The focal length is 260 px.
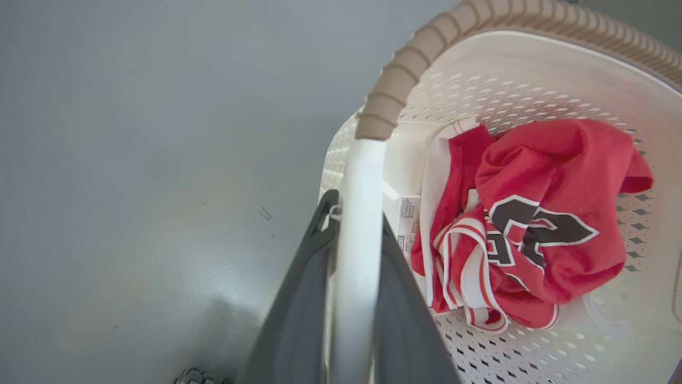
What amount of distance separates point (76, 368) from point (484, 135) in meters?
0.581

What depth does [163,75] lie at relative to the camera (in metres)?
0.338

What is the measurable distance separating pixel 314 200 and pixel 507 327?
0.287m

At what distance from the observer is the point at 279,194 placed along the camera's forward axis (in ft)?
1.303

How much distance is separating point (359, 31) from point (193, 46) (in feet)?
0.795

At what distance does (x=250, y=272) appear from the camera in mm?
398

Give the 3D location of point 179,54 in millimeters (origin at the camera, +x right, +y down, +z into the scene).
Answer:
(-214, -172, 341)

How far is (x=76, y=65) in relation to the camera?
30.9 cm

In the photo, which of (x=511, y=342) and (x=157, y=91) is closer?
(x=511, y=342)

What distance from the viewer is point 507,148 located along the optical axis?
159 millimetres

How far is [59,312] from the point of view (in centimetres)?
32.5

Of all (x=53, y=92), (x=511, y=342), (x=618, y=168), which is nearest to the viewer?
(x=618, y=168)

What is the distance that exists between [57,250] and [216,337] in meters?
0.245

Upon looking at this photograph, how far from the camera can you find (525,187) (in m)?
0.150

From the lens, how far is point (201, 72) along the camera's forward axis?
0.351m

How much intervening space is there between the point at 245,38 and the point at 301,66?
8.5cm

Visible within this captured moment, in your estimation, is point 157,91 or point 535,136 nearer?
point 535,136

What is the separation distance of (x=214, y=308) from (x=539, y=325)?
1.321 feet

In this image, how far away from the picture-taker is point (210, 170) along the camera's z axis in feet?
1.202

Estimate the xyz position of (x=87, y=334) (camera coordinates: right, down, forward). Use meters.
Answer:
(-0.349, 0.211, 0.338)

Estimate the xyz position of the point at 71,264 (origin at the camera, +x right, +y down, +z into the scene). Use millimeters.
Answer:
(-355, 109, 325)

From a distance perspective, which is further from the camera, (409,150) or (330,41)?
(330,41)

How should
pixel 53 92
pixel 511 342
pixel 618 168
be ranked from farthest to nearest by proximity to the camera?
pixel 53 92 > pixel 511 342 > pixel 618 168
